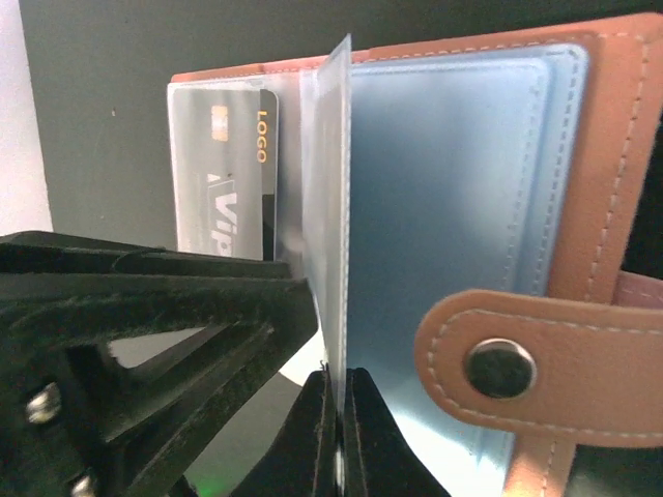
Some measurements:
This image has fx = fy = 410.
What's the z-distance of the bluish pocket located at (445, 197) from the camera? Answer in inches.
3.6 inches or so.
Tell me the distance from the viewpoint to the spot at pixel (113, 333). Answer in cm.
The depth is 7.9 centimetres.
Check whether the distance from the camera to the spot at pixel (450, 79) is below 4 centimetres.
no
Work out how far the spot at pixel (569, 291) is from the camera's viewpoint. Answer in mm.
It's about 74 millimetres away.
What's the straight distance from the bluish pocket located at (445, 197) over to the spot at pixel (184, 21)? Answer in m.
That's roughly 0.133 metres.
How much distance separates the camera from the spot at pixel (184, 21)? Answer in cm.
15.9 centimetres or so.
